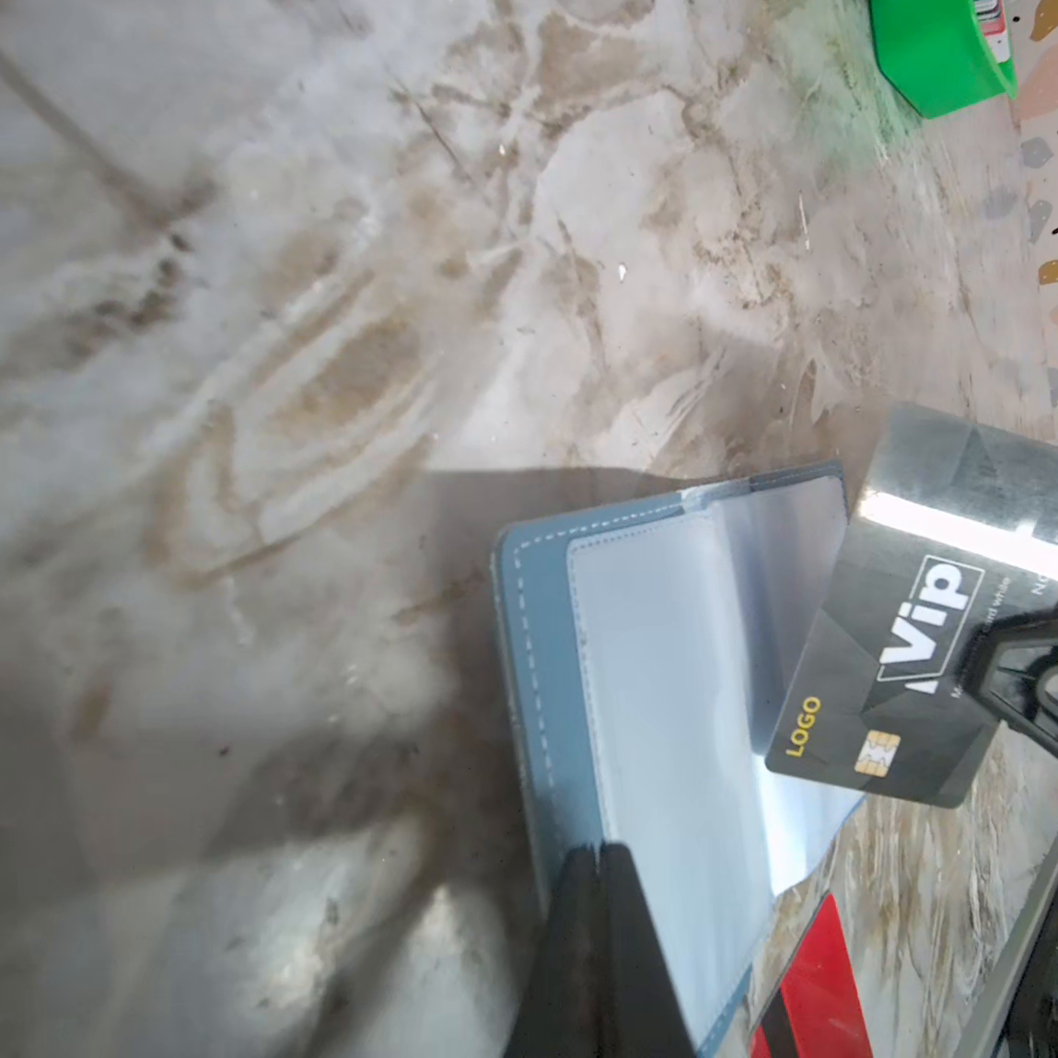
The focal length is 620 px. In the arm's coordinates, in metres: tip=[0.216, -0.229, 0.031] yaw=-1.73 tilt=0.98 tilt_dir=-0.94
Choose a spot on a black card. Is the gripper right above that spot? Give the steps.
Black card: pixel (909, 641)
Where the gripper would land: (511, 848)
Gap right in the picture ≈ 0.080 m
Gap up in the picture ≈ 0.033 m
Picture right, in the arm's axes = (cos(yaw), sin(yaw)) = (cos(-1.73), sin(-1.73)) = (-0.159, -0.987)
Picture up, in the arm's axes = (-sin(yaw), cos(yaw)) = (0.987, -0.159)
Move = gap right × picture right + gap up × picture up = 0.080 × (-0.159, -0.987) + 0.033 × (0.987, -0.159) = (0.020, -0.084) m
New position = tip + move = (0.216, -0.229) + (0.020, -0.084) = (0.236, -0.313) m
Distance to move = √(0.020² + (-0.084)²) = 0.086 m
Lined up (within 0.02 m)? 0.086 ≥ 0.02, so no
